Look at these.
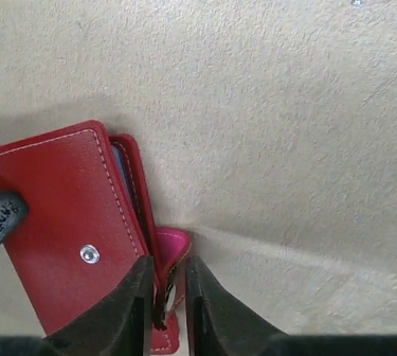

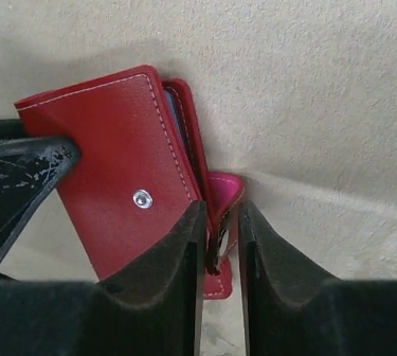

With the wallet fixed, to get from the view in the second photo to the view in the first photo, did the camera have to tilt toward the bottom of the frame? No.
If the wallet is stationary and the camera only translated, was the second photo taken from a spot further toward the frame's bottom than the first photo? Yes.
